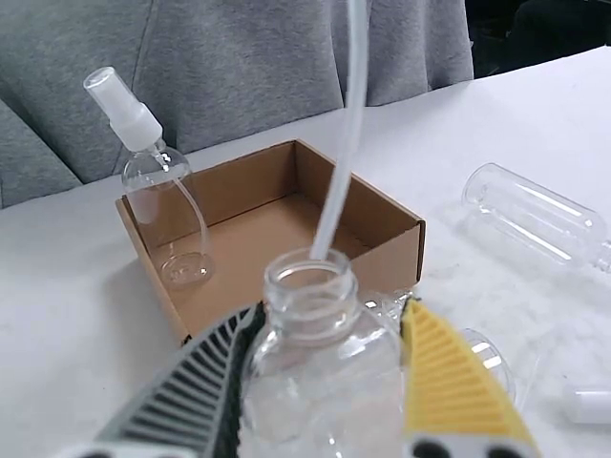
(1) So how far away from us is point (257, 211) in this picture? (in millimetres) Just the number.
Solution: 409
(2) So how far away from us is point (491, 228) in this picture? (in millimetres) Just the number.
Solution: 341
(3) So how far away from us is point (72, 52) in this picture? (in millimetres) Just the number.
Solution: 408
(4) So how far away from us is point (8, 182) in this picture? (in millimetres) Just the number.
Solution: 454
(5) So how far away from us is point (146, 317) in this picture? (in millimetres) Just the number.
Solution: 320
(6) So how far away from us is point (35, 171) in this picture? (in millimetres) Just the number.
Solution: 458
